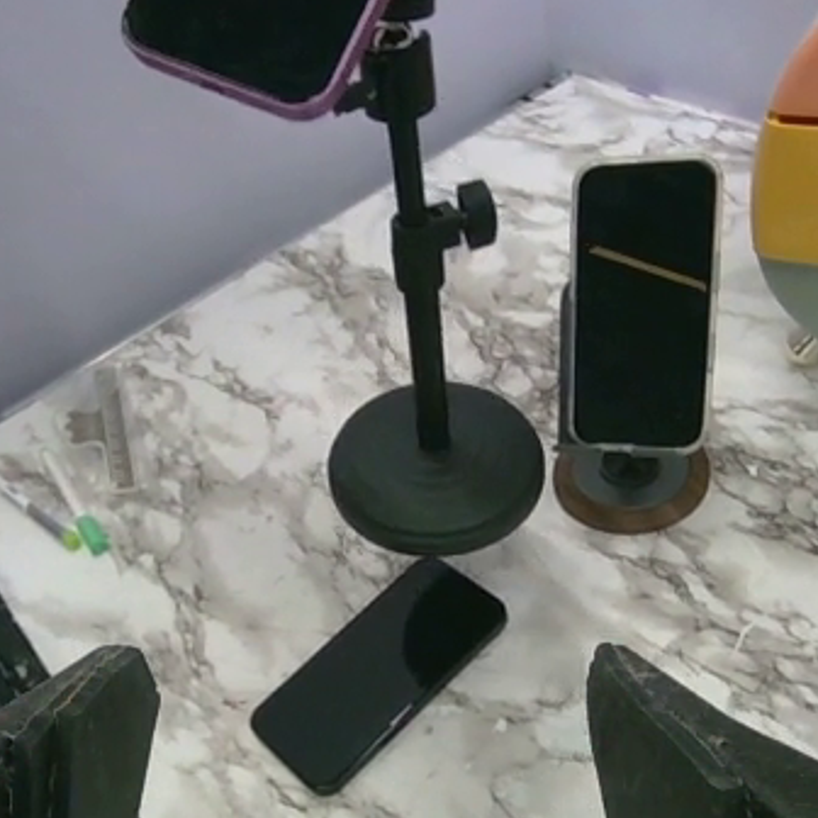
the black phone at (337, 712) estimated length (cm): 14.5
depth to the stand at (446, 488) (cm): 46.7
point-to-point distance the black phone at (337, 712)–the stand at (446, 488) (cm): 14.0
